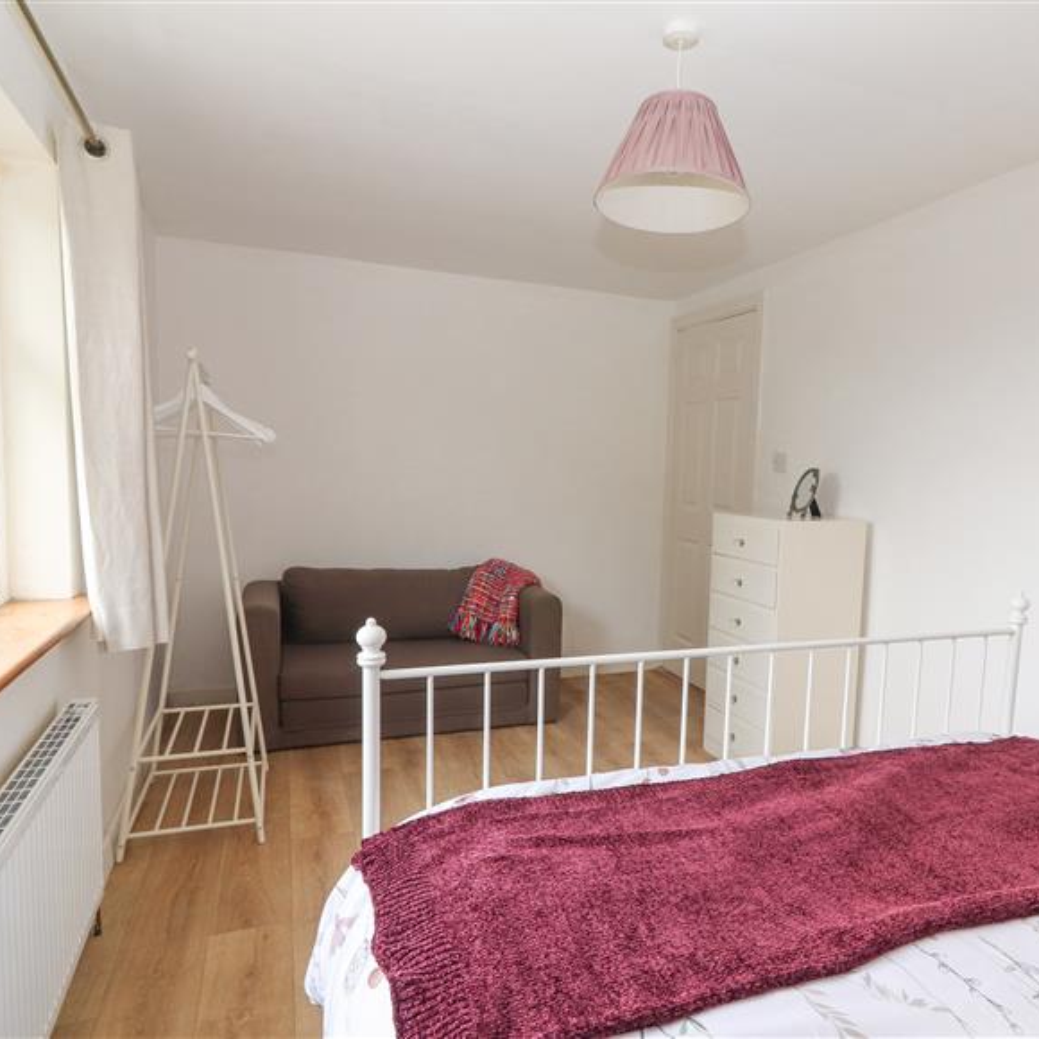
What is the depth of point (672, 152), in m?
1.46
